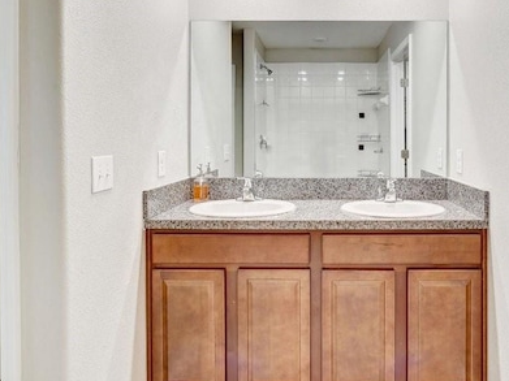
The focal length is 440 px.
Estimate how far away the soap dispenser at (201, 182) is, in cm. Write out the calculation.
Edges: (200, 163), (200, 201)
True size ≈ 20.2 cm
Size in pixels = 201 − 163 = 38 px
Distance from the camera = focal length × true size ÷ size in pixels = 440 × 20.2 ÷ 38 = 233.9 cm
